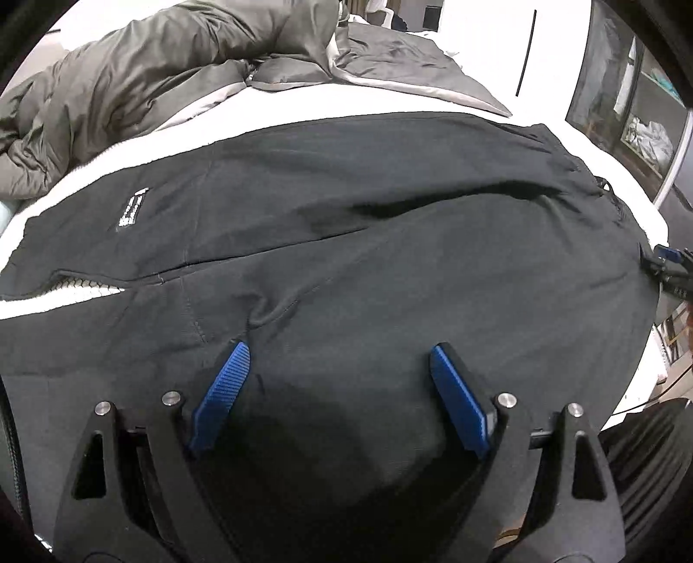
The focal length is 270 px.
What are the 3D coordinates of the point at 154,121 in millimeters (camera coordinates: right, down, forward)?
(-422, -357, 427)

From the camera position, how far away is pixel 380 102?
50.5 cm

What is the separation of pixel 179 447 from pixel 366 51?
1.008 m

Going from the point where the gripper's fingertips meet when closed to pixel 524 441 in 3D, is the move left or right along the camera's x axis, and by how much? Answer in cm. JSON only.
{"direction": "right", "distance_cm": 5.3}

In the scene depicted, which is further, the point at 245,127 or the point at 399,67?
the point at 399,67

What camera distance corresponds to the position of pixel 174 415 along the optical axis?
0.208 ft

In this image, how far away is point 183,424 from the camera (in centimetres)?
6.5

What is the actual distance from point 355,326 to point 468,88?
781 millimetres

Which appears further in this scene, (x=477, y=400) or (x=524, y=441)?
(x=477, y=400)

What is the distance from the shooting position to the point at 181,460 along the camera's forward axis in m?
0.048

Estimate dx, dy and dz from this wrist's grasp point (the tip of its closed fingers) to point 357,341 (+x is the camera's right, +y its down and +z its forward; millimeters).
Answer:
(9, -5, -8)

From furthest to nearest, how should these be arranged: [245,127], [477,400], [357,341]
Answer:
[245,127]
[357,341]
[477,400]

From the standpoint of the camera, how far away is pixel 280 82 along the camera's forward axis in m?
0.525

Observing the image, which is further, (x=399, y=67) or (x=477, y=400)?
(x=399, y=67)

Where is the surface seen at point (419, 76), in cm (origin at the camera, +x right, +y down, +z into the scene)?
(23.9, -59.2, 60.2)

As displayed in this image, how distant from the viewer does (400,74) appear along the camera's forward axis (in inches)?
23.65

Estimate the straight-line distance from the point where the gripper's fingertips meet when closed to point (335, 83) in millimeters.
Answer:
716

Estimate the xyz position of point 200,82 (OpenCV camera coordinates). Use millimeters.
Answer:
(-343, -480, 467)

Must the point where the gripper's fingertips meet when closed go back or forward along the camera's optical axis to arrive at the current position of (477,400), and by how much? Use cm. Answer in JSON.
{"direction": "back", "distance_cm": 5.7}

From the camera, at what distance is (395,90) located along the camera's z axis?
561mm

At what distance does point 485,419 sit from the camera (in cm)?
6.6

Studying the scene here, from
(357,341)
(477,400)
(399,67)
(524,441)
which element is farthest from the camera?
(399,67)

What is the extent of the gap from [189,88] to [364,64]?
0.493 m

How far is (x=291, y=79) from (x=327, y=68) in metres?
0.126

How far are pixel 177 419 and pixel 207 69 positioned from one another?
0.764 metres

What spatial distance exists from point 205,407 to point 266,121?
1.693 ft

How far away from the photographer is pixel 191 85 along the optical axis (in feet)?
1.490
